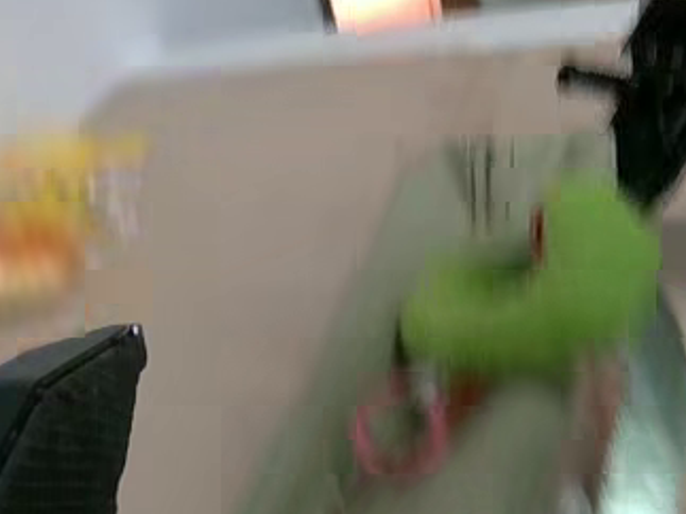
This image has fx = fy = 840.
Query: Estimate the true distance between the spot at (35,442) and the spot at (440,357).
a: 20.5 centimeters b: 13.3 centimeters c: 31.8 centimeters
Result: b: 13.3 centimeters
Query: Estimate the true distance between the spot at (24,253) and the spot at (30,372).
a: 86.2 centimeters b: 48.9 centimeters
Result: b: 48.9 centimeters
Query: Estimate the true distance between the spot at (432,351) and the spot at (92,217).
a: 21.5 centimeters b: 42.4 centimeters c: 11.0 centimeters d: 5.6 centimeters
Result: b: 42.4 centimeters
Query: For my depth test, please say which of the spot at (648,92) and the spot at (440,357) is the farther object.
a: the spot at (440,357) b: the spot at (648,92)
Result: b: the spot at (648,92)
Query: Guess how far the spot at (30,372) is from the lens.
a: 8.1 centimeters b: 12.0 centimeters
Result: a: 8.1 centimeters
